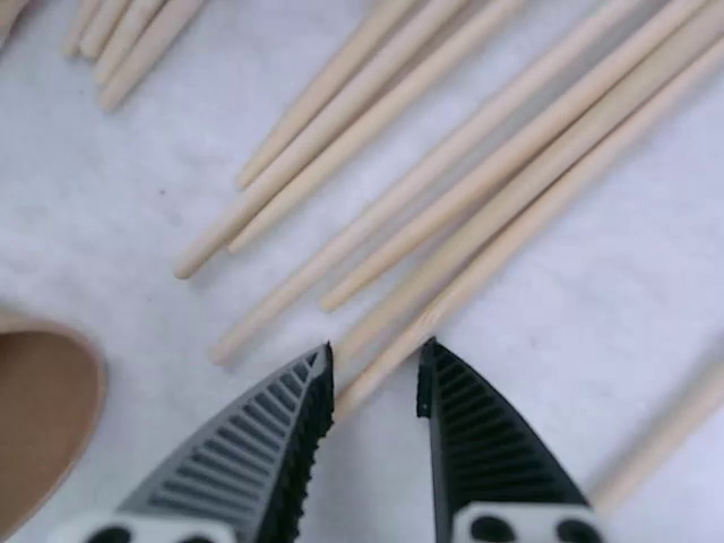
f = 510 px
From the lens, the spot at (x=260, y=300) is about 152 mm away.
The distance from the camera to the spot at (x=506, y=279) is 132 mm.
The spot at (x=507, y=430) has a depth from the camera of 99 mm.
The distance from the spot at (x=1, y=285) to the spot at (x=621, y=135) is 195 mm.
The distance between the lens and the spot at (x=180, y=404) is 167 mm.
